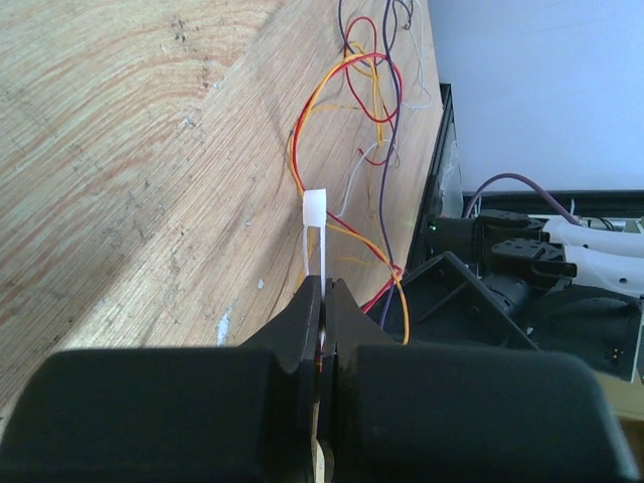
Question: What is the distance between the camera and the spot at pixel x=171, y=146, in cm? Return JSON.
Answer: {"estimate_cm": 15.8}

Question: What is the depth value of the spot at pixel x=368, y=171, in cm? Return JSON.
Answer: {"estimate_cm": 35.6}

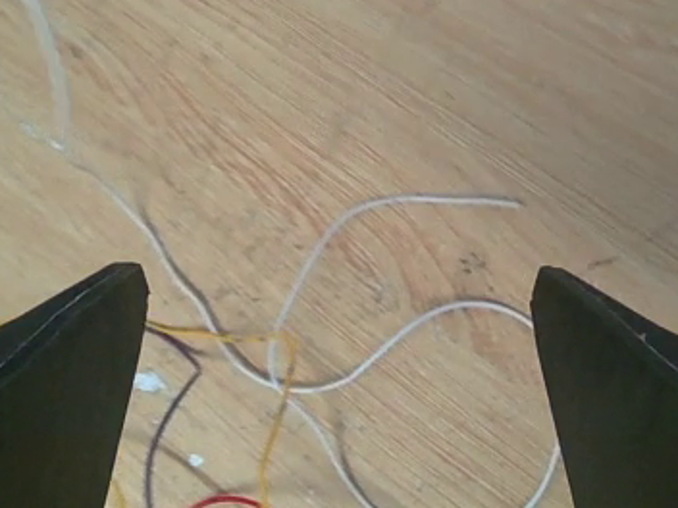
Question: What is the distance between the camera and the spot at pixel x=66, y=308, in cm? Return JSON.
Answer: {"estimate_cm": 11.7}

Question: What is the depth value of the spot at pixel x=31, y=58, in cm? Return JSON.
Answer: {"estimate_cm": 32.4}

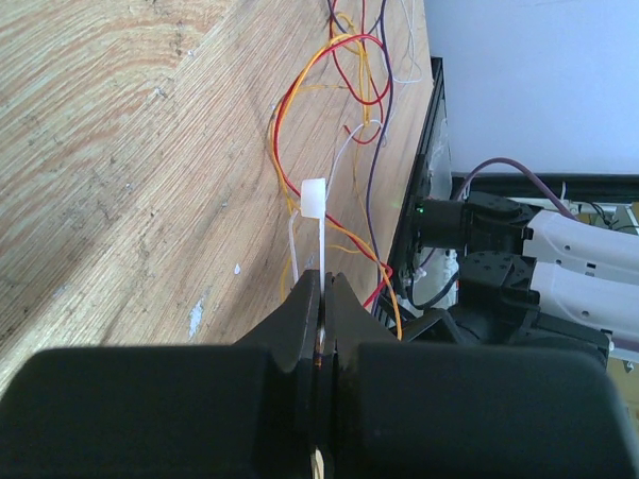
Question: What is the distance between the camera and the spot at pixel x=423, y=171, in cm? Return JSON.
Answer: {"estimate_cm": 57.3}

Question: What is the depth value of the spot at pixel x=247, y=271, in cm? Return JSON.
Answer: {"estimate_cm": 22.1}

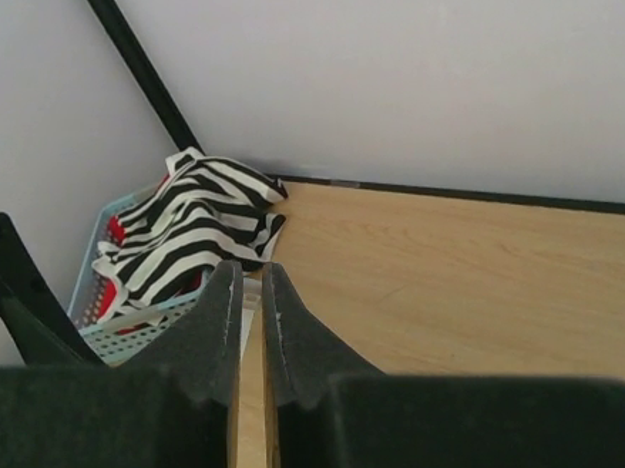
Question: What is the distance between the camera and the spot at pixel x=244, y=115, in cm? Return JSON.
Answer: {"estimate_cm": 93.5}

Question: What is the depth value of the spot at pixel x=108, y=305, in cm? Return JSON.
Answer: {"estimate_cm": 76.3}

